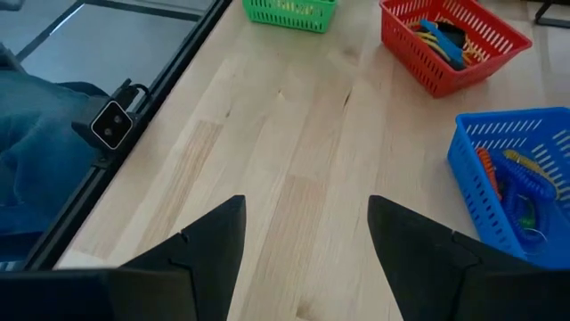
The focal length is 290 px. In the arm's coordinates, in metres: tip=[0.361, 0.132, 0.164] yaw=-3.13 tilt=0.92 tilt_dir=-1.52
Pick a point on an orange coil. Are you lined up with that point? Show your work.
Orange coil: at (482, 151)
Going straight down, the gripper lands at: (304, 284)
Gap right in the picture ≈ 0.169 m
Gap up in the picture ≈ 0.107 m
Picture right, in the arm's axes = (cos(yaw), sin(yaw)) = (cos(-3.13), sin(-3.13)) = (-1.000, -0.012)
Picture up, in the arm's axes = (-sin(yaw), cos(yaw)) = (0.012, -1.000)
Move = gap right × picture right + gap up × picture up = 0.169 × (-1.000, -0.012) + 0.107 × (0.012, -1.000) = (-0.168, -0.109) m
New position = tip + move = (0.361, 0.132) + (-0.168, -0.109) = (0.193, 0.023) m
Length of the move = √((-0.168)² + (-0.109)²) = 0.200 m
Lined up (within 0.02 m)? 0.200 ≥ 0.02, so no
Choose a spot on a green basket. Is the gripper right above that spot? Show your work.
Green basket: at (304, 14)
Going straight down, the gripper lands at: (304, 284)
Gap right in the picture ≈ 0.011 m
Gap up in the picture ≈ 0.359 m
Picture right, in the arm's axes = (cos(yaw), sin(yaw)) = (cos(-3.13), sin(-3.13)) = (-1.000, -0.012)
Picture up, in the arm's axes = (-sin(yaw), cos(yaw)) = (0.012, -1.000)
Move = gap right × picture right + gap up × picture up = 0.011 × (-1.000, -0.012) + 0.359 × (0.012, -1.000) = (-0.007, -0.359) m
New position = tip + move = (0.361, 0.132) + (-0.007, -0.359) = (0.354, -0.227) m
Length of the move = √((-0.007)² + (-0.359)²) = 0.359 m
Lined up (within 0.02 m)? 0.359 ≥ 0.02, so no
